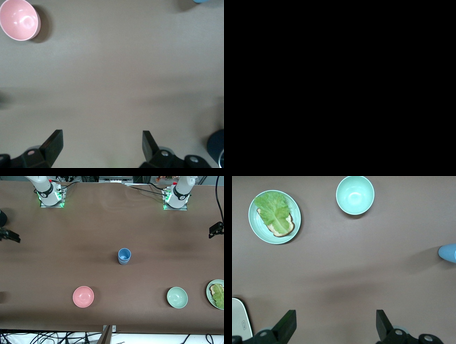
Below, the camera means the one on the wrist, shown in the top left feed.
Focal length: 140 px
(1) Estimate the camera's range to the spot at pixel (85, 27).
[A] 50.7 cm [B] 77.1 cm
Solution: [A] 50.7 cm
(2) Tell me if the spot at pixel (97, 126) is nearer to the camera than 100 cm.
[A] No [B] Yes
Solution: [B] Yes
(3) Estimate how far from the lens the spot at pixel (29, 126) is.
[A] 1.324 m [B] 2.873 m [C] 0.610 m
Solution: [C] 0.610 m
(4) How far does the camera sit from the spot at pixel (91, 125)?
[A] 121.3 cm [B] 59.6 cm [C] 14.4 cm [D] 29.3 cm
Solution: [B] 59.6 cm
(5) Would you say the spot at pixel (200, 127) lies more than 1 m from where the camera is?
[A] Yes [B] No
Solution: [B] No
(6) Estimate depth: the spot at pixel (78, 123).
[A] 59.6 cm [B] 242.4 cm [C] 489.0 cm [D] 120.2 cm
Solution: [A] 59.6 cm
